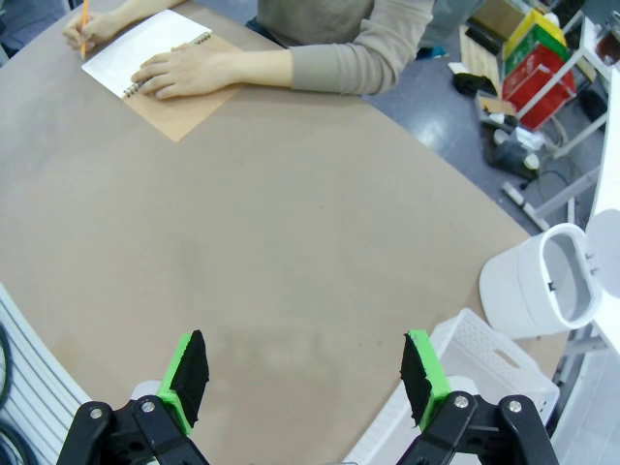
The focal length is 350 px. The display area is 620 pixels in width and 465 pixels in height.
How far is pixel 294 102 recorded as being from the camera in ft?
1.712

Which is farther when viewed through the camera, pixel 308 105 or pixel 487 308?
pixel 308 105

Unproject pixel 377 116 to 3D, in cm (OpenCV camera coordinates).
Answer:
(10.8, -20.3, 54.0)

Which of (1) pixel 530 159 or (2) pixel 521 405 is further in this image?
(1) pixel 530 159

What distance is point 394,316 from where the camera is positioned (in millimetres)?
443

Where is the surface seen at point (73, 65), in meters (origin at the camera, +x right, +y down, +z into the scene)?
(-0.440, -0.327, 0.486)

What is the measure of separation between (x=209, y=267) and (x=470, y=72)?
221.8 centimetres

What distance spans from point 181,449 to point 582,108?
3267mm

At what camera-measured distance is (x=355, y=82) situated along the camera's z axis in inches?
20.05

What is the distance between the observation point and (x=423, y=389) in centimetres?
10.4

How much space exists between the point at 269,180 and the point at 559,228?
39.4cm

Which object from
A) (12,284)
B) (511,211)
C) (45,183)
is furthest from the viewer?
(511,211)

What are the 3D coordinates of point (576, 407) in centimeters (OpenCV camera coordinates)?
(132.1, 82.1, 123.9)

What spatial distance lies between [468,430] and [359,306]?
35.7 centimetres

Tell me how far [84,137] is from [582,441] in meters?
1.982

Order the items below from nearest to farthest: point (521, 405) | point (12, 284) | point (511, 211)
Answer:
1. point (521, 405)
2. point (12, 284)
3. point (511, 211)

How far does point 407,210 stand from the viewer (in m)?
0.494

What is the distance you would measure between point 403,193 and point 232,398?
1.197 feet

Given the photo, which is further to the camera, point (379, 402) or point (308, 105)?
point (308, 105)

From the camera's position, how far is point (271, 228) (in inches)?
17.82

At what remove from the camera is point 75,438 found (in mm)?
70

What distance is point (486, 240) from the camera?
0.503m

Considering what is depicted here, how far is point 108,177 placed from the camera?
43.5 centimetres
